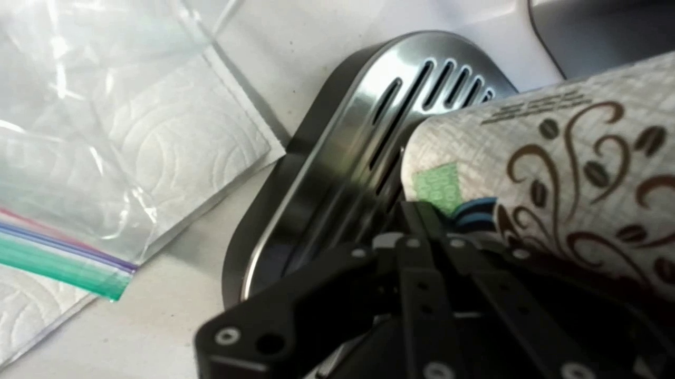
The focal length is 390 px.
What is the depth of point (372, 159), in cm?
18.0
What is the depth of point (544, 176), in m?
0.11
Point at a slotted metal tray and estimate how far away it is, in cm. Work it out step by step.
Location: (423, 75)
Edge pixels: (223, 290), (465, 39)
Size in pixels = √((465 − 223)² + (290 − 39)²) = 349 px
True size ≈ 17.1 cm
Distance from the camera = focal length × true size ÷ size in pixels = 390 × 17.1 ÷ 349 = 19.1 cm
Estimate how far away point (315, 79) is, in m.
0.20
